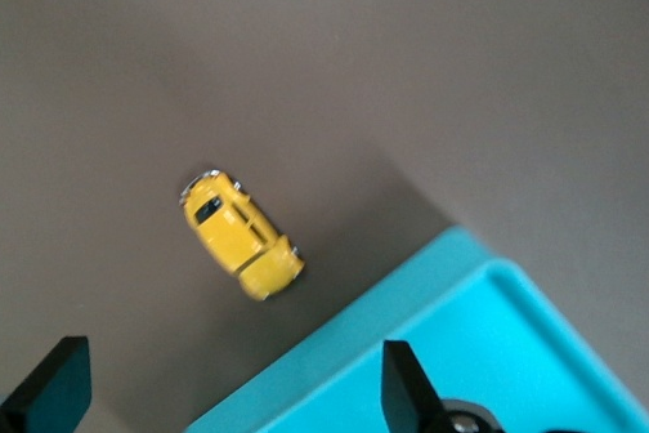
**Question:** Along the tool's pointing axis, how far past the tip is the yellow beetle car near (242, 241)? [meters] Roughly is fine.
**Answer:** 0.20

